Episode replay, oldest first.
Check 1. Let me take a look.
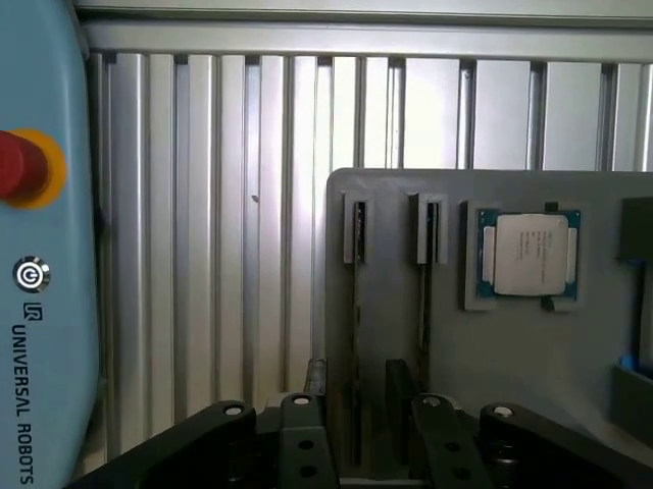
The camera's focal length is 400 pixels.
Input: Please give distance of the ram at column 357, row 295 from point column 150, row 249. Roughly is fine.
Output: 121 mm
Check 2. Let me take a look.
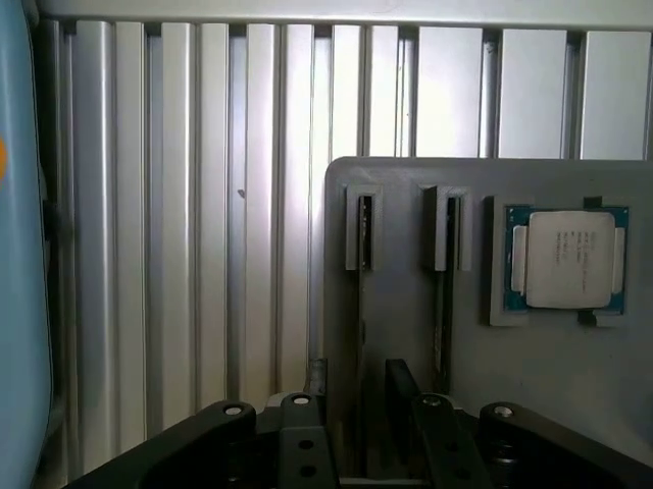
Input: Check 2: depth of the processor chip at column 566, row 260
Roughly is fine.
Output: 171 mm
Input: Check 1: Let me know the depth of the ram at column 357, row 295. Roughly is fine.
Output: 217 mm
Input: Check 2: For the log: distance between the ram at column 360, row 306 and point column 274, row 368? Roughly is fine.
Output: 56 mm
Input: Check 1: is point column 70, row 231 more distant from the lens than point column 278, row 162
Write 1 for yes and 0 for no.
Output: 0
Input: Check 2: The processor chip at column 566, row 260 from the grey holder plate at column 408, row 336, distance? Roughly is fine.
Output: 76 mm
